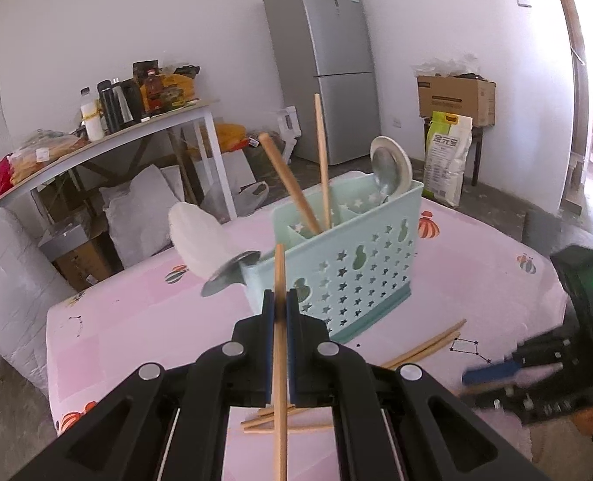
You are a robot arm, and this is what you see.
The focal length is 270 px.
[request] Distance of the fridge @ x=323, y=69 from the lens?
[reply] 1.65 m
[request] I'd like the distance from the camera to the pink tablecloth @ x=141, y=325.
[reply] 0.31 m
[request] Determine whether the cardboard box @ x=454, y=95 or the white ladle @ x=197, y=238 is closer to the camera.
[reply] the white ladle
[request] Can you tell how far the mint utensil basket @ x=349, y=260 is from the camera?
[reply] 0.21 m
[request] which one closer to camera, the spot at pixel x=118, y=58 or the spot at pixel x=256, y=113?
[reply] the spot at pixel x=118, y=58
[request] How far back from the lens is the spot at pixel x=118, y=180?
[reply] 1.55 m
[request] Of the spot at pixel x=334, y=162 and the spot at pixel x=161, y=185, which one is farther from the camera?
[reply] the spot at pixel x=334, y=162
